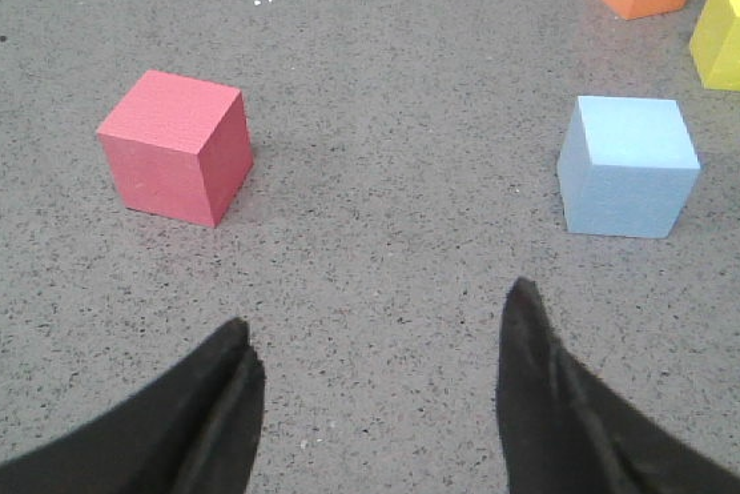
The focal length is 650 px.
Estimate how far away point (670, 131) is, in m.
0.373
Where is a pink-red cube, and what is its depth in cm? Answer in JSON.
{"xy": [173, 137], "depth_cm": 35.6}
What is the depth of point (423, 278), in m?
0.372
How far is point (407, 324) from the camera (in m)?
0.351
